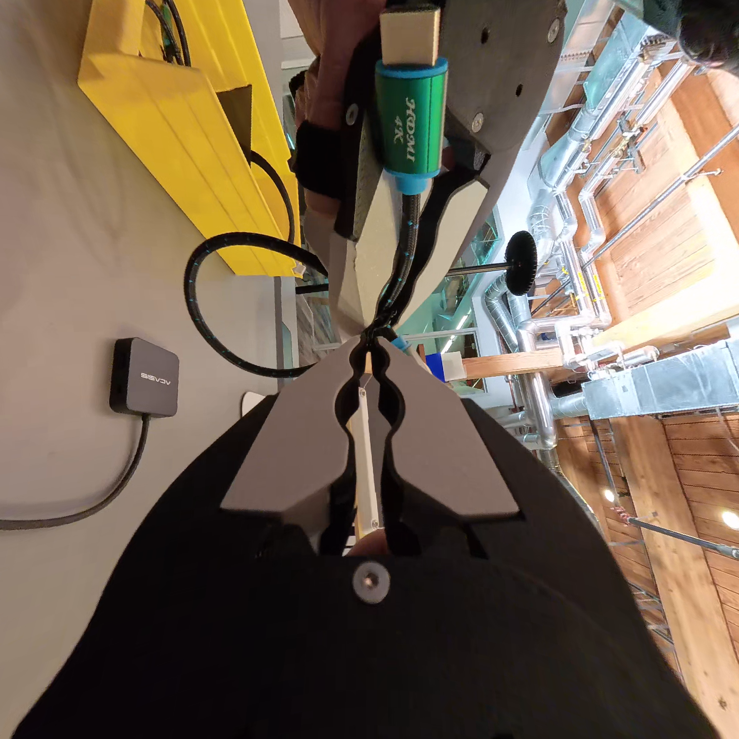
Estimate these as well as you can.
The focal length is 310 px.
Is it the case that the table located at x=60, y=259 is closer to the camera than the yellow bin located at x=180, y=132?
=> yes
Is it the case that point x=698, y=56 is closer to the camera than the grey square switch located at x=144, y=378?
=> yes
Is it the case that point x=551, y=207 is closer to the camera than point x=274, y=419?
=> no
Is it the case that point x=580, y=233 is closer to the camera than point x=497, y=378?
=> yes
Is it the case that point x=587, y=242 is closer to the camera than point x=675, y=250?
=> no
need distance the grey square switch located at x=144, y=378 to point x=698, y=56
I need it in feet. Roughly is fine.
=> 1 foot
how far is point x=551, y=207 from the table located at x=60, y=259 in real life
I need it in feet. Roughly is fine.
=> 13 feet
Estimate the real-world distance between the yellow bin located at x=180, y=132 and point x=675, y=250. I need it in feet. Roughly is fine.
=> 12 feet
